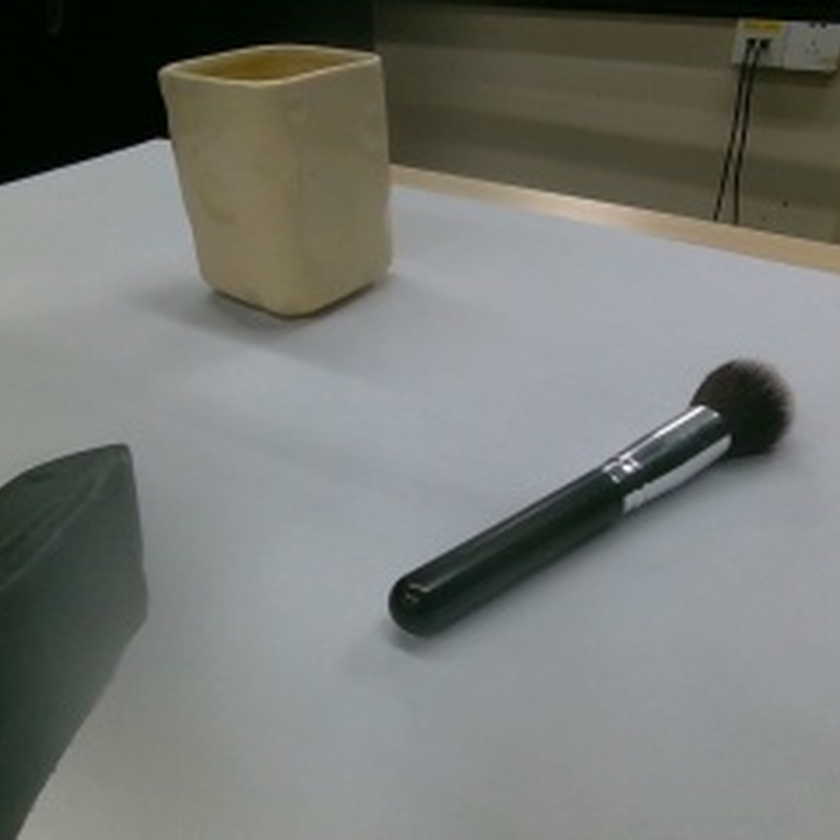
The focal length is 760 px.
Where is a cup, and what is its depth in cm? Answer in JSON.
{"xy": [281, 180], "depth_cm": 32.5}
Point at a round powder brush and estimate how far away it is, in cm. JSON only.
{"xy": [593, 502], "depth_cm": 23.1}
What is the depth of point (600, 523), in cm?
23.2
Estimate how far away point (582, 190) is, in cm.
159.6
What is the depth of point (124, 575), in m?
0.08
